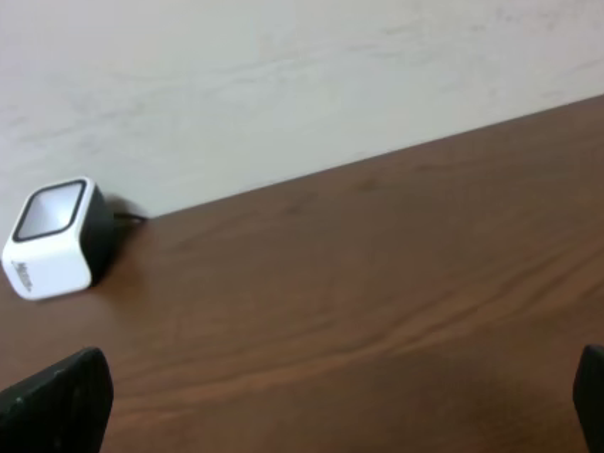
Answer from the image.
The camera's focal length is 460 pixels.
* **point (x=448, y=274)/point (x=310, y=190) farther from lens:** point (x=310, y=190)
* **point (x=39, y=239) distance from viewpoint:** 491 millimeters
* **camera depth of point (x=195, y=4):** 509 millimeters
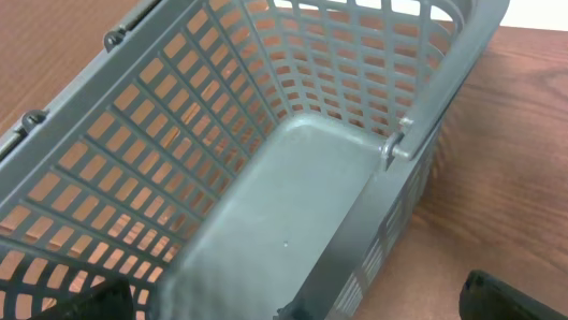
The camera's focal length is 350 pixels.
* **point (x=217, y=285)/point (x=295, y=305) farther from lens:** point (x=217, y=285)
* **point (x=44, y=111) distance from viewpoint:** 299 millimeters
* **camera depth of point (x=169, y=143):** 391 millimeters
